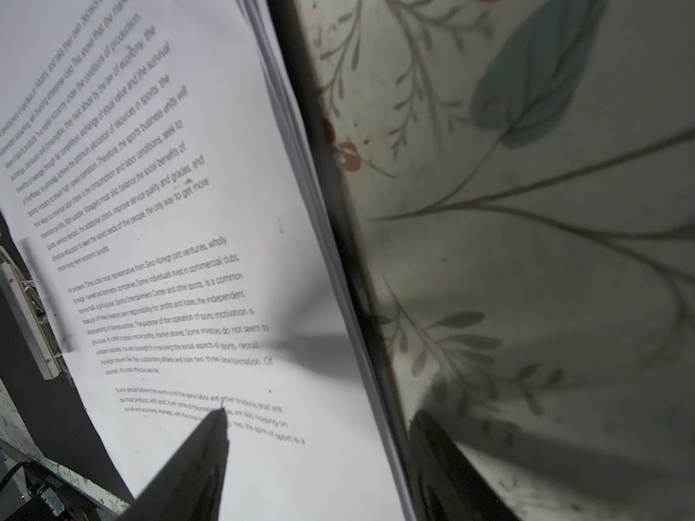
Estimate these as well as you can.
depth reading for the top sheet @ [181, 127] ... 9.3 centimetres.
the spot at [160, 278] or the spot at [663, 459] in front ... The spot at [663, 459].
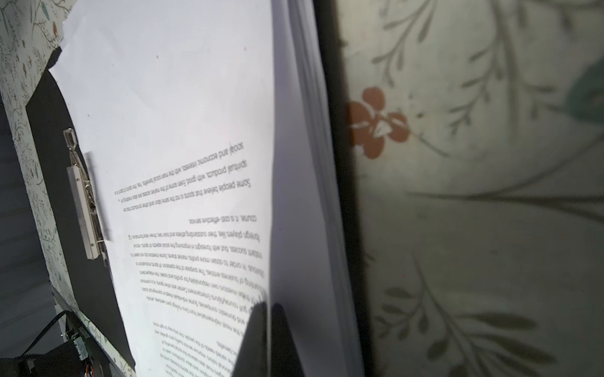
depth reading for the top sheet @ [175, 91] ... 10.8 centimetres.
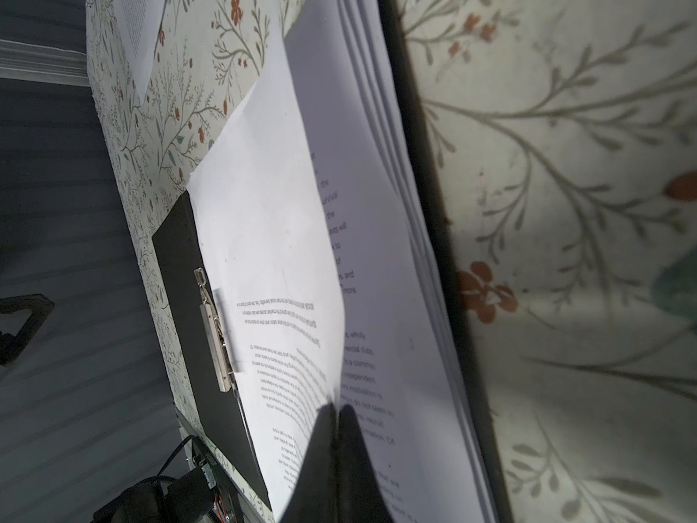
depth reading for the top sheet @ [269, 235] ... 16.5 centimetres.
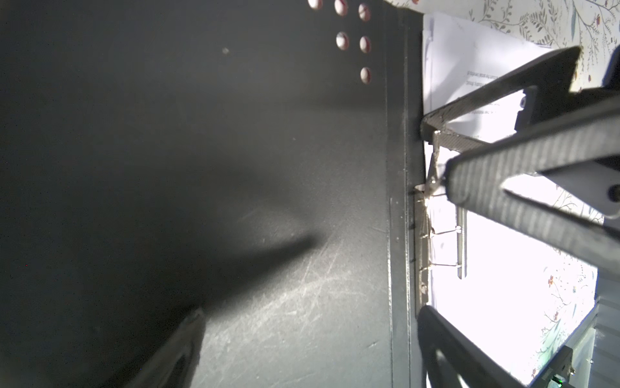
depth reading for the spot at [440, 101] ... 16.1 centimetres.
